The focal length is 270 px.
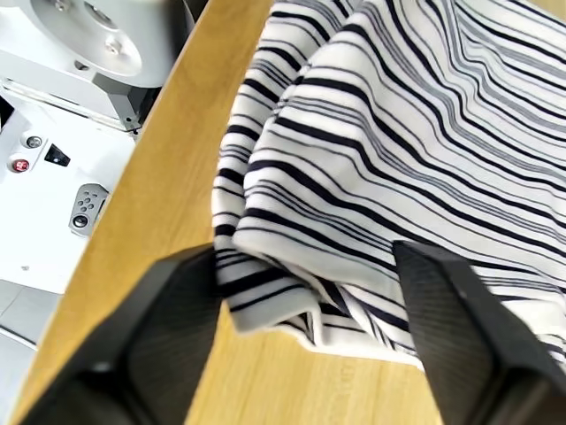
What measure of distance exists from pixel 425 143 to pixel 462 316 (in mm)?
104

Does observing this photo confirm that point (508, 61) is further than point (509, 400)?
Yes

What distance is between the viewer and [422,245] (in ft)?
0.28

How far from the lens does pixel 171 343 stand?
65mm

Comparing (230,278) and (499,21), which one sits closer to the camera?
(230,278)

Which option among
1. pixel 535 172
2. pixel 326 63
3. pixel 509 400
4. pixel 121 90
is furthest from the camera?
pixel 121 90

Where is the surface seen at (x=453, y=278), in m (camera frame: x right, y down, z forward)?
(0.041, 0.012, 0.067)

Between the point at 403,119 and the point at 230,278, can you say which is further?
the point at 403,119

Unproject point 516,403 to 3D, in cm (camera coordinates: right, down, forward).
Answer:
(4.2, 3.3, 4.9)

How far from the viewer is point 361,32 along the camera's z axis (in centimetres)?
12.5

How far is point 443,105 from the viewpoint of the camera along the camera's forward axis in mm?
145

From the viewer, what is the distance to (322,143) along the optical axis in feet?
0.36

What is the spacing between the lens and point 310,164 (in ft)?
0.35

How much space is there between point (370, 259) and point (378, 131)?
62mm

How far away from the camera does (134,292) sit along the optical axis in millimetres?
64

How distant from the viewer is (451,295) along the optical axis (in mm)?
65

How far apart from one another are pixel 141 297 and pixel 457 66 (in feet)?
0.63

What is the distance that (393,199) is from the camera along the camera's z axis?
4.96 inches

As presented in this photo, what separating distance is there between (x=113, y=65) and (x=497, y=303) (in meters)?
0.26

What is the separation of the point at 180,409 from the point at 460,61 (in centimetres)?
20.8

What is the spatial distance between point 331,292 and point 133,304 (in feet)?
0.21

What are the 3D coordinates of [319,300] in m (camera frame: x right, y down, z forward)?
(0.011, 0.026, 0.098)

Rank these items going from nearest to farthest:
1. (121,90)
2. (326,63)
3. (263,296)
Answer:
1. (263,296)
2. (326,63)
3. (121,90)
